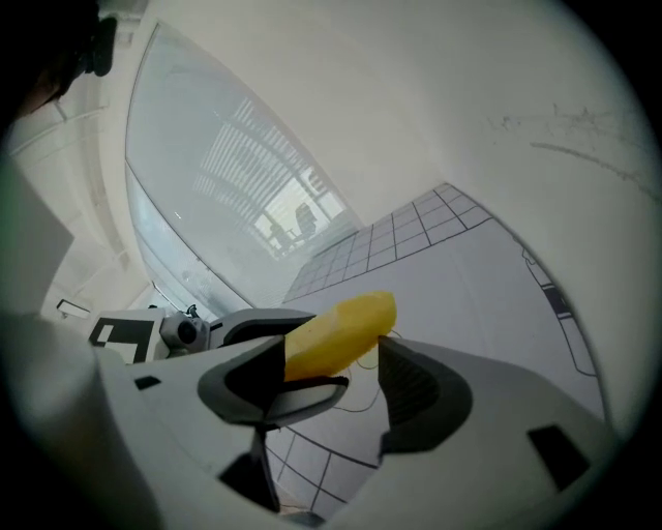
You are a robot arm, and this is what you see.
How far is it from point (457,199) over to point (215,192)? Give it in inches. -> 33.3 in
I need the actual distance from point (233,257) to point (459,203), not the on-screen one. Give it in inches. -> 39.2 in
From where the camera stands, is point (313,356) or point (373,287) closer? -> point (313,356)
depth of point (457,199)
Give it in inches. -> 10.2 in
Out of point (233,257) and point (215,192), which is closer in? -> point (215,192)
